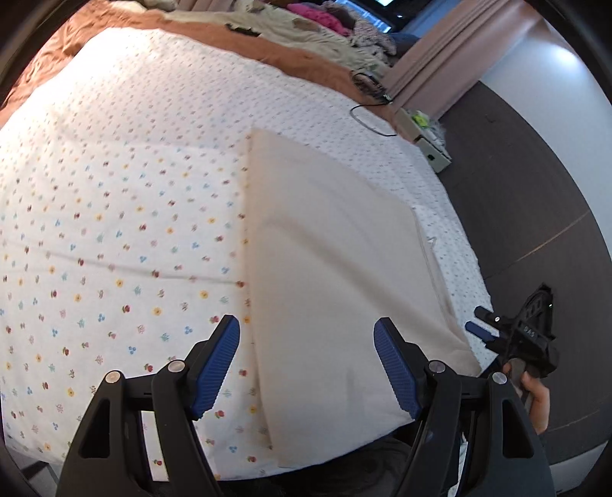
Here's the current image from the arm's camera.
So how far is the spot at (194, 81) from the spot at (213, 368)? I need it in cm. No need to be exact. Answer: 52
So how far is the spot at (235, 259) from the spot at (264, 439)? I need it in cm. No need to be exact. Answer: 17
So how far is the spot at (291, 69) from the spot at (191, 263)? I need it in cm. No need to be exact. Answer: 70
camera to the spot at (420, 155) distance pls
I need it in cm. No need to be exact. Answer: 80
